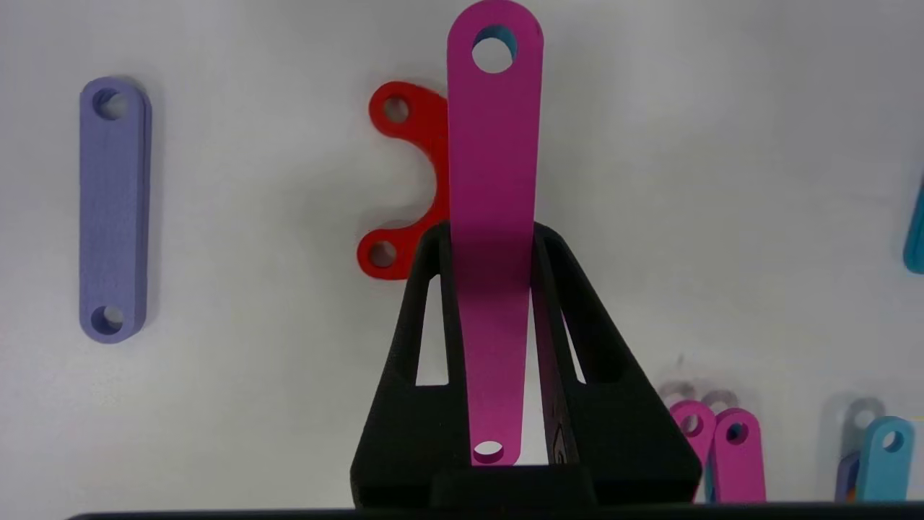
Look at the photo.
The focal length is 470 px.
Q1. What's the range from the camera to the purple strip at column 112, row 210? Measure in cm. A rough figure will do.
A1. 15

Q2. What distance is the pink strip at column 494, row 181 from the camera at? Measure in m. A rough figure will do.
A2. 0.11

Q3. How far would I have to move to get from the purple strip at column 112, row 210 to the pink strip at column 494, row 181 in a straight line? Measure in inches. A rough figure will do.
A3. 5

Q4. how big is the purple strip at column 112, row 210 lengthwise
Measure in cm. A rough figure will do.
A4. 9

